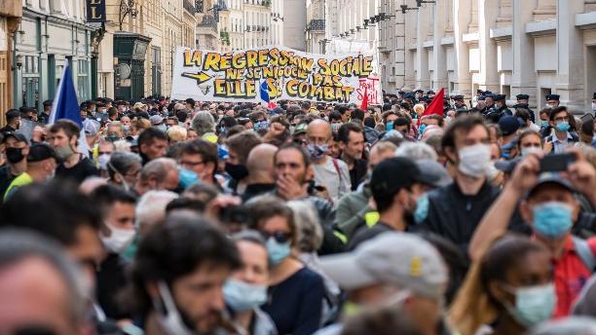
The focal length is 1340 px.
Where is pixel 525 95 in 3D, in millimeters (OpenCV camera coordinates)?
(4967, -1563, 29235)

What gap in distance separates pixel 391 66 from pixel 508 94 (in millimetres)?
27827

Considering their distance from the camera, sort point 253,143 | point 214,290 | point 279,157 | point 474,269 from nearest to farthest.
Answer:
1. point 214,290
2. point 474,269
3. point 279,157
4. point 253,143

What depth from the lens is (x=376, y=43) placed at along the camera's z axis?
6732 cm

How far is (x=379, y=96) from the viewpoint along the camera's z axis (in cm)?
2616

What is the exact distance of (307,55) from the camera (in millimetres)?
25607

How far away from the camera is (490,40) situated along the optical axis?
36.1 metres

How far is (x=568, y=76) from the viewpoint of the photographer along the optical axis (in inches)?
1046

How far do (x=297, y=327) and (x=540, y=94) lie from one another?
25.8 m

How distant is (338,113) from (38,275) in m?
18.2

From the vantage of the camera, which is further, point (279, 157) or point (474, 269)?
point (279, 157)

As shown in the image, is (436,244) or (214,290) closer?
(214,290)

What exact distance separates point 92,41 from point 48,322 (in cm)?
4236

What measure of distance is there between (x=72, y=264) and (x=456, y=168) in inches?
190

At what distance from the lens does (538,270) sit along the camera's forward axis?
480cm

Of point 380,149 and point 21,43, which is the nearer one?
point 380,149

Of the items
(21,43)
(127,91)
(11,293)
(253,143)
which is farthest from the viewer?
(127,91)

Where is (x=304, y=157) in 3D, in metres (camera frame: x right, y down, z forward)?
(0.04, -0.07, 8.67)

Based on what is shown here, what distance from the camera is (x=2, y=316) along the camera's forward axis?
2.60m

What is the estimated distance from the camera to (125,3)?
164 feet

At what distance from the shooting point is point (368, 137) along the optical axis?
15817 millimetres

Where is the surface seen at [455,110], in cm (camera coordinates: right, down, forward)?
(301, -109, 2564)

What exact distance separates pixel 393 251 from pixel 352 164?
7.93 meters
